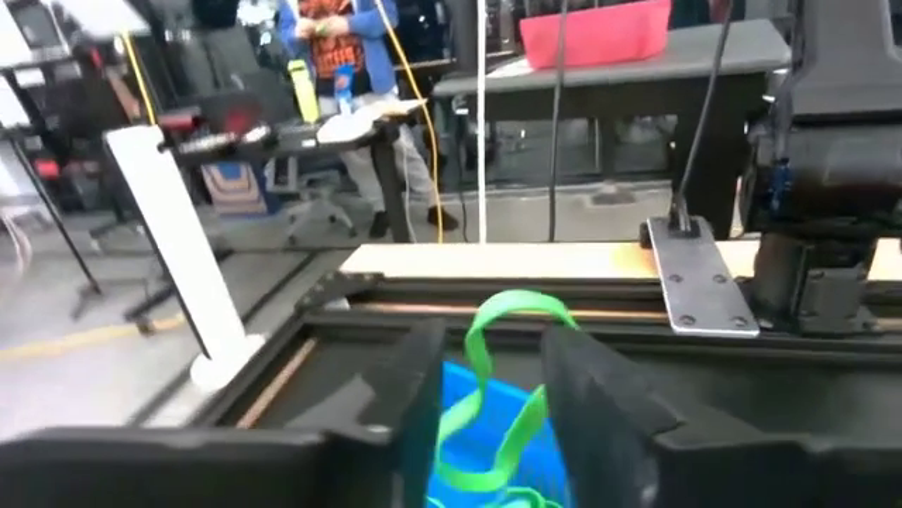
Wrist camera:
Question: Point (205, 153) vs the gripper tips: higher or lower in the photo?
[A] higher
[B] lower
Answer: [A]

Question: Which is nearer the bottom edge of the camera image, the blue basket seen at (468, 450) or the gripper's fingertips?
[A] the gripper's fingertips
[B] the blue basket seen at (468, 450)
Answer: [B]

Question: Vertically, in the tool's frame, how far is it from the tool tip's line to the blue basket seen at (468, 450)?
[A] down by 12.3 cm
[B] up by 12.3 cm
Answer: [A]

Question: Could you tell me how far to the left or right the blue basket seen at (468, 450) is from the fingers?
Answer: Left by 0.3 cm

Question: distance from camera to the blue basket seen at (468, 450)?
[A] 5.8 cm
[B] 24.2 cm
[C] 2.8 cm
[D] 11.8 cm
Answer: [B]

